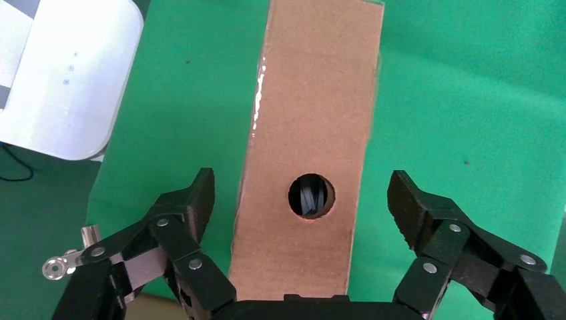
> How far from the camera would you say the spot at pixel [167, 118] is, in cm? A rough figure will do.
36 cm.
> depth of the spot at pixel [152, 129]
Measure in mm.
361 mm.
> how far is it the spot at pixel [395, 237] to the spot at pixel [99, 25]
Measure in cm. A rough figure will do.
80 cm.
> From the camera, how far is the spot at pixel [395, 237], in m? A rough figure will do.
0.36 m.
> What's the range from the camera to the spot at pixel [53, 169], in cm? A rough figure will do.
99 cm.
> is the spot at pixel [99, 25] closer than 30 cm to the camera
No.
